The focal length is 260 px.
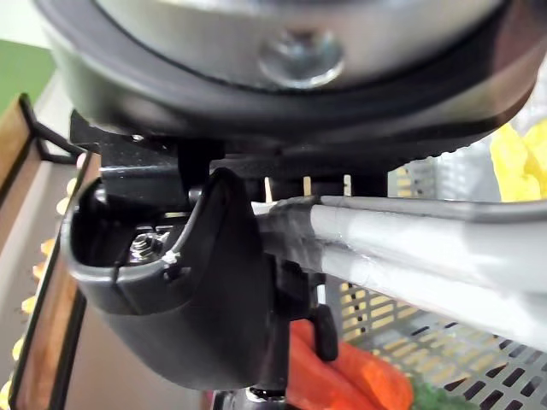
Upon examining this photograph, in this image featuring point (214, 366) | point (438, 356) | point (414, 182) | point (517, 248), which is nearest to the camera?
point (517, 248)

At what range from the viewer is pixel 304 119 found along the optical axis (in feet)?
0.171

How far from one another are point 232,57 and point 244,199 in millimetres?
39

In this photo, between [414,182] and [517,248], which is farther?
[414,182]

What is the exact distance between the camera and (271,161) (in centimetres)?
8.1

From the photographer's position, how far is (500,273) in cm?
4.7

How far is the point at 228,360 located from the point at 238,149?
0.192 ft

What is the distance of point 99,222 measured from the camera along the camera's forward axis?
0.063 metres

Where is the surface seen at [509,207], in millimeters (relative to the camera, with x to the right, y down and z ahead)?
(45, 0, 50)

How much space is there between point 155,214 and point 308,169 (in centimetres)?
4.9

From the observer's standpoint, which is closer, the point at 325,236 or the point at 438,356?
the point at 325,236

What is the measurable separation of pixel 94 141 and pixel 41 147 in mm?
1046

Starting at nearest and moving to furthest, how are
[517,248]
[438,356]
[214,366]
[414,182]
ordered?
1. [517,248]
2. [214,366]
3. [438,356]
4. [414,182]

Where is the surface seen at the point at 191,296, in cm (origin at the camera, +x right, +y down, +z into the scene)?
(-1.8, 1.9, 5.5)

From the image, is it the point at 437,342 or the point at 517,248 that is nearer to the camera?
the point at 517,248

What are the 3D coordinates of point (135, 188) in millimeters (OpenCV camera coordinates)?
(-34, -5, 61)

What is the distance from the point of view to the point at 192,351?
65 millimetres

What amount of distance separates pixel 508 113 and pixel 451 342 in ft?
0.822

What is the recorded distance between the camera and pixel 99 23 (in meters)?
0.041

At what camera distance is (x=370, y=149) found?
0.066 meters

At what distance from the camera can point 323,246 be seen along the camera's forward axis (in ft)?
0.252

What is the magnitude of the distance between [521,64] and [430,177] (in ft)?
1.020

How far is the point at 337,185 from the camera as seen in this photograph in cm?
11.4
